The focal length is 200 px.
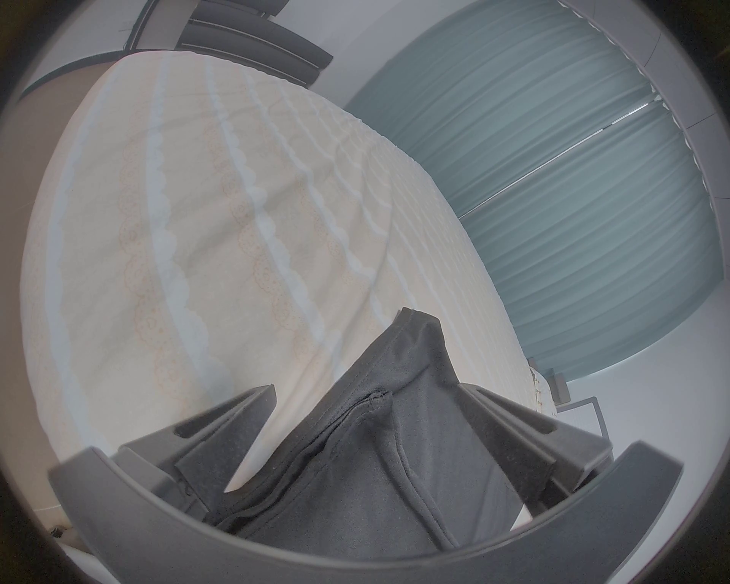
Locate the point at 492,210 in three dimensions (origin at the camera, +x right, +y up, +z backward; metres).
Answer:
(0.931, 0.596, -1.223)

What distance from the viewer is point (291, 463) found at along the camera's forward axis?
80mm

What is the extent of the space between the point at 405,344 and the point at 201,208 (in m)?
0.197

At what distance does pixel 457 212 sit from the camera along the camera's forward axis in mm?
1379

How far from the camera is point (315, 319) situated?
142 millimetres

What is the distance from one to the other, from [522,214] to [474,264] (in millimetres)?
849

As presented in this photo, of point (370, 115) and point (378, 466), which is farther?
point (370, 115)

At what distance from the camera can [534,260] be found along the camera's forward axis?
3.753 ft

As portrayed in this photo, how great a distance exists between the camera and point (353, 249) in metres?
0.206

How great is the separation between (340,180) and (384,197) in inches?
4.21

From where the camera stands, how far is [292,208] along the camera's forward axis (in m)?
0.170

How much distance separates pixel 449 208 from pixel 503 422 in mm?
1133

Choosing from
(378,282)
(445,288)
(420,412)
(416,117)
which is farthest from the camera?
(416,117)

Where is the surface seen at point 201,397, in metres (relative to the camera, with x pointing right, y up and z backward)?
(-0.082, -0.053, -0.075)

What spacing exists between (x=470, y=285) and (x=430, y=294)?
0.306 metres

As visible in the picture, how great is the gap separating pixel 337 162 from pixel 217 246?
0.246 metres

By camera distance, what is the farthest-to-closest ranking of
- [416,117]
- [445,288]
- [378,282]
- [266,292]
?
[416,117] → [445,288] → [378,282] → [266,292]

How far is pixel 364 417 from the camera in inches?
4.78

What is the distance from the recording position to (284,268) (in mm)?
142

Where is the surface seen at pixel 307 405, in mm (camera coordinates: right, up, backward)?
(-35, -70, -110)

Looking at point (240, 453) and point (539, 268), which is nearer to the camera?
point (240, 453)

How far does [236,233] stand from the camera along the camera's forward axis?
0.401 ft

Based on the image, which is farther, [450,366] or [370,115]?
[370,115]
